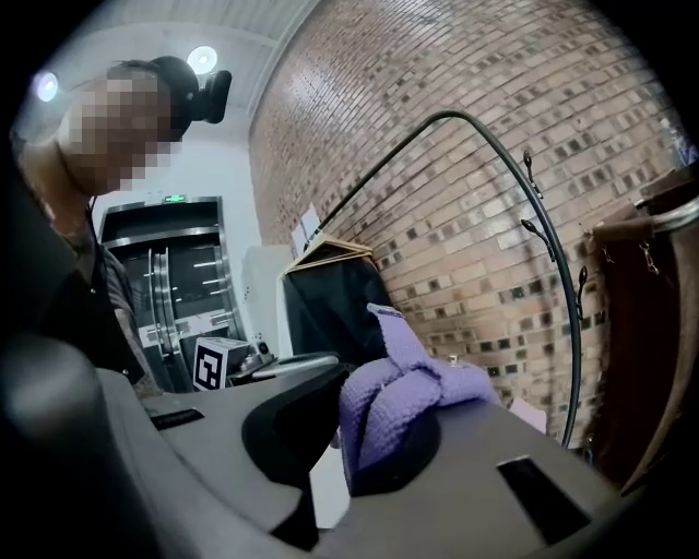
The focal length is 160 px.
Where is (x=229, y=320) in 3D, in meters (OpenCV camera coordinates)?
(-1.581, 0.538, 1.876)

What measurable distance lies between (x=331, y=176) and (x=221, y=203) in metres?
2.191

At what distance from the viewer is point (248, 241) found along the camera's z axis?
2.210m

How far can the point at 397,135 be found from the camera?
2.082ft

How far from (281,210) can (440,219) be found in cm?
161.3

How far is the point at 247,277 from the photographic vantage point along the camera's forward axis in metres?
1.468

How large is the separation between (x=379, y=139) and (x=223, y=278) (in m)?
2.385

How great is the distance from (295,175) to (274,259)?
80.7cm

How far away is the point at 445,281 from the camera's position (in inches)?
24.86

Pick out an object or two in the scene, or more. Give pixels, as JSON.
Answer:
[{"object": "coat rack pole", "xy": [546, 217]}]

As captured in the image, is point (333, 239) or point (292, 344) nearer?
point (292, 344)

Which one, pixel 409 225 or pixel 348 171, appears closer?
pixel 409 225

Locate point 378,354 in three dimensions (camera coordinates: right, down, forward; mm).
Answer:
(134, 347, 725)

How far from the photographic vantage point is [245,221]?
225.1 cm

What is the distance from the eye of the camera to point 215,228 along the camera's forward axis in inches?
77.27

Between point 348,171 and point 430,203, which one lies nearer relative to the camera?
point 430,203

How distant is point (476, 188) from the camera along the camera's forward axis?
474 millimetres

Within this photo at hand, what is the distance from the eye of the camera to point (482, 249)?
50.7 centimetres
